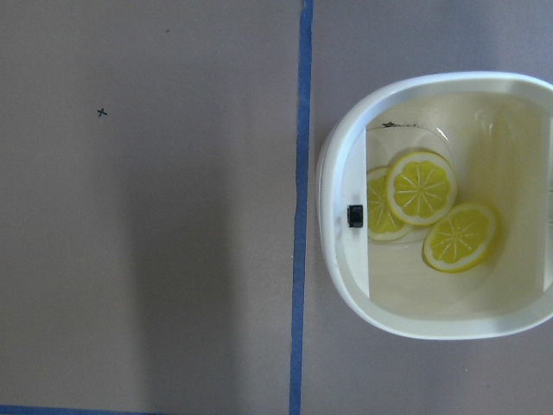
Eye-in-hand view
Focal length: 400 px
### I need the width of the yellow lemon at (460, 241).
6.0 centimetres

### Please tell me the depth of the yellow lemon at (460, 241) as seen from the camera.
30.3 centimetres

